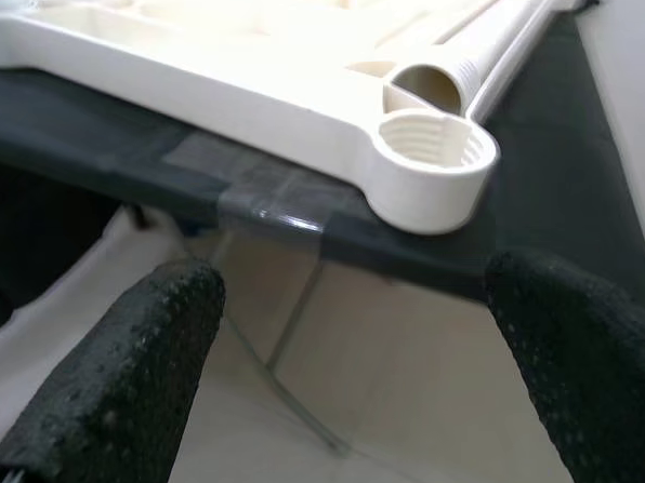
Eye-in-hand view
In the real scene, the point at column 174, row 264 and the point at column 471, row 251 are separated by 16.0 cm, point to point.
The range from the camera to the point at column 471, row 251 is 21.6 cm.
Of the point at column 557, row 126 and the point at column 399, row 136, the lower depth value goes to the point at column 399, row 136.
Judging by eye, the point at column 379, row 188 is 20.9 cm from the camera.
In camera coordinates, the point at column 501, row 55 has a depth of 31.6 cm.
From the viewpoint of this photo, the point at column 74, row 62 is 31.2 cm away.
The depth of the point at column 174, row 264 is 9.6 cm.
